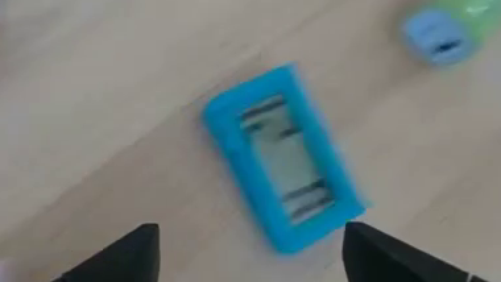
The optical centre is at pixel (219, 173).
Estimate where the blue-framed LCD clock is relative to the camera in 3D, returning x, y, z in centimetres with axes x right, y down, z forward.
[1.6, -1.8, 15.6]

